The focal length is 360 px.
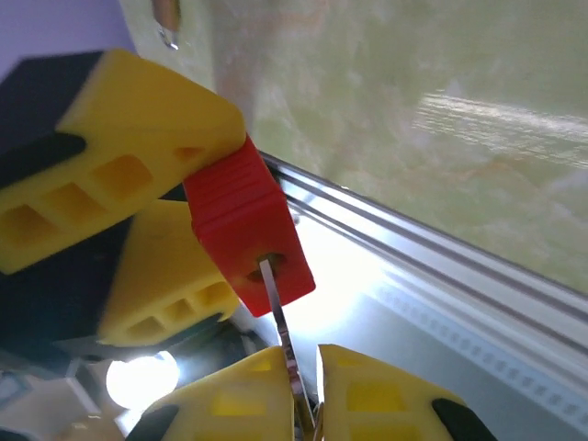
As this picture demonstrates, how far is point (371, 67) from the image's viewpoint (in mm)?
265

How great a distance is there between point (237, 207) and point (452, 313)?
31.7cm

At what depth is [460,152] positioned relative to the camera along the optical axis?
24.6 centimetres

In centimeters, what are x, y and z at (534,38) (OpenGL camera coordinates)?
(12.4, 9.5, -18.5)

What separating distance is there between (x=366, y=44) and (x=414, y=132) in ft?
0.24

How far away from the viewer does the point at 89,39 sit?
602 mm

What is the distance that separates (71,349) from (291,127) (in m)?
0.30

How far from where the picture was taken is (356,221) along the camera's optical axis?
14.63 inches

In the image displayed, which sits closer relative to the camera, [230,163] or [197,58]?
[230,163]

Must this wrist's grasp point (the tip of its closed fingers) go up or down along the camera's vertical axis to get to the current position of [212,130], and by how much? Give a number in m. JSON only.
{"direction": "up", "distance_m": 0.057}

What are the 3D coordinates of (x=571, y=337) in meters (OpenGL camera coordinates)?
(0.198, -0.084, -0.255)

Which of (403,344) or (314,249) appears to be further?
(314,249)

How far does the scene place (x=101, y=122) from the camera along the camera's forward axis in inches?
2.71

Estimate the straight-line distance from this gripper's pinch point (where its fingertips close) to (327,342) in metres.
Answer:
0.52

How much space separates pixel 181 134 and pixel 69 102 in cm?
2.3

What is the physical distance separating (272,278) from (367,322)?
1.327 feet

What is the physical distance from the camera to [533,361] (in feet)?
0.95

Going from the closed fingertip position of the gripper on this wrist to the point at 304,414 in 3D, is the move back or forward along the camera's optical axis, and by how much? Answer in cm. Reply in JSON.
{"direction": "back", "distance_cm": 1.9}

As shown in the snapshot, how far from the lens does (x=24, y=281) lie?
0.11 meters

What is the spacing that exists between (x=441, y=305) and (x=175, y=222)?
11.41 inches

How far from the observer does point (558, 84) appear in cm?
18.7

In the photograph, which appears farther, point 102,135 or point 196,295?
point 196,295

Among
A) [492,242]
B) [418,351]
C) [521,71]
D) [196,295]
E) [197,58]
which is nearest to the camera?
[196,295]

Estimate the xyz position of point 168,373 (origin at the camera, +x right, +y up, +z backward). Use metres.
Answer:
(-0.291, -0.346, -0.809)

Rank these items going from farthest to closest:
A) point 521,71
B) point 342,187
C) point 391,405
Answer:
1. point 342,187
2. point 521,71
3. point 391,405

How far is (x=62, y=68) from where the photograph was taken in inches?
3.37

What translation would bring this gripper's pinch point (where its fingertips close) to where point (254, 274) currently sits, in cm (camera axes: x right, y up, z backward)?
(-1.2, 2.4, 0.8)
